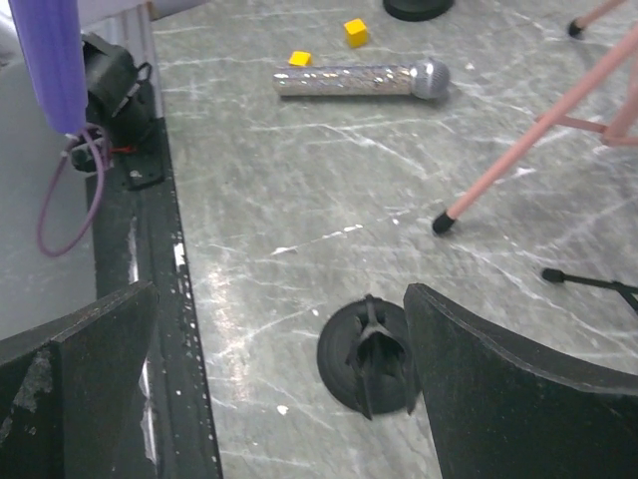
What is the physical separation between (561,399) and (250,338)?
436 millimetres

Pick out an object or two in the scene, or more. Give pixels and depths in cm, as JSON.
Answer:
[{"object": "glittery silver microphone", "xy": [357, 80], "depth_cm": 57.0}]

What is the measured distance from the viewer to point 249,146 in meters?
0.592

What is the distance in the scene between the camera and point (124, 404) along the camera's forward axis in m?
0.120

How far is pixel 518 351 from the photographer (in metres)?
0.088

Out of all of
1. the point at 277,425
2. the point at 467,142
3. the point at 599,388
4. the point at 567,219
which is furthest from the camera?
the point at 467,142

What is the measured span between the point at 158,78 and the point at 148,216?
0.255 metres

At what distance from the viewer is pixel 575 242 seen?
0.480m

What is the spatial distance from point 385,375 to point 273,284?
0.161m

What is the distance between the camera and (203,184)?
57.5 centimetres

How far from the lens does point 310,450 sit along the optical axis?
42.3 cm

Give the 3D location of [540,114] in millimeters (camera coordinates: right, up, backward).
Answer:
(277, 157, -554)

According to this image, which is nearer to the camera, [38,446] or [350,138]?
[38,446]

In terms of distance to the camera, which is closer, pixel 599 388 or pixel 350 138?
pixel 599 388

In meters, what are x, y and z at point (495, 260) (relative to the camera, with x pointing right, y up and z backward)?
(0.192, -0.023, -0.482)

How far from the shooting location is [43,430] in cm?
8.1

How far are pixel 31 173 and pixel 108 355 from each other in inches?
25.43

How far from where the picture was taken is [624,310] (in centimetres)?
44.5
